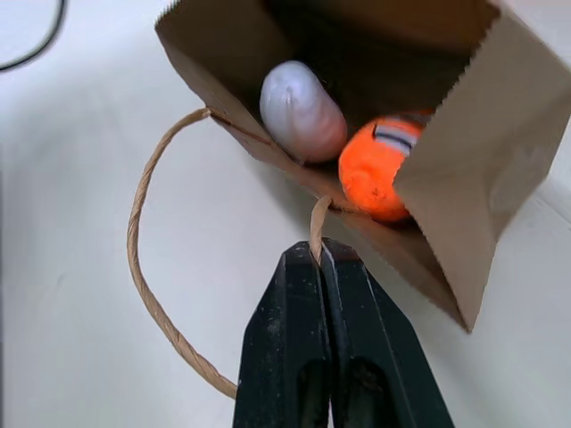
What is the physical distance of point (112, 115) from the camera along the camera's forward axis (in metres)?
0.313

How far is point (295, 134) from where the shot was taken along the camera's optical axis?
20.1 centimetres

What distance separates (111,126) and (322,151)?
20.4 cm

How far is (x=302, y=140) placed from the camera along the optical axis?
0.203 meters

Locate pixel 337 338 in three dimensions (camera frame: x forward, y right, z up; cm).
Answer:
(6.3, 1.0, -2.2)

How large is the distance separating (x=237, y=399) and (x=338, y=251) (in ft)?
0.130

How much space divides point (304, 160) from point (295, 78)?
4.8cm

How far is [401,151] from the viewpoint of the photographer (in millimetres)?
175

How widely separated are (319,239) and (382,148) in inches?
4.28

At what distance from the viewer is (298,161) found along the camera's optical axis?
21.6 cm

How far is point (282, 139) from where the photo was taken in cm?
20.6

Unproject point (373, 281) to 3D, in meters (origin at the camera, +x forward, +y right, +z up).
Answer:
(0.073, 0.019, -0.014)

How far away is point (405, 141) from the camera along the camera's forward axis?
177 millimetres

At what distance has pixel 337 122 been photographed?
20.9cm

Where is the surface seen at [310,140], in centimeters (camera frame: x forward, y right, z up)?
(20.3, 1.7, 4.2)

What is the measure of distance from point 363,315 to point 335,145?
160 millimetres

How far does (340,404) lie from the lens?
6.1cm
